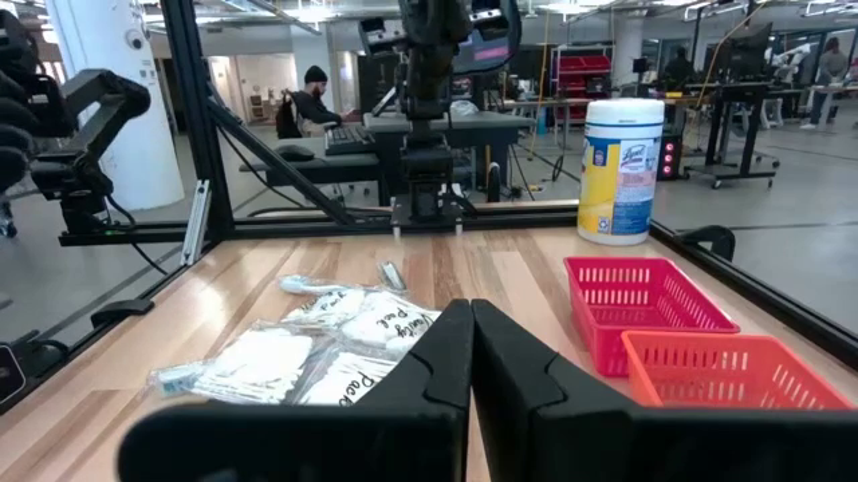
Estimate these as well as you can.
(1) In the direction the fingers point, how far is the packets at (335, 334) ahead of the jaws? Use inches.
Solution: 9.5
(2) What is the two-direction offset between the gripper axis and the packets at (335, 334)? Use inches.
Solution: 3.8 left, 6.2 down
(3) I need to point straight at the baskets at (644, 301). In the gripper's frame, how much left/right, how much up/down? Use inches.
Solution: 8.9 right, 6.8 down
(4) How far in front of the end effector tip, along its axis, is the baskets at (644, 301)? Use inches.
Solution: 13.0
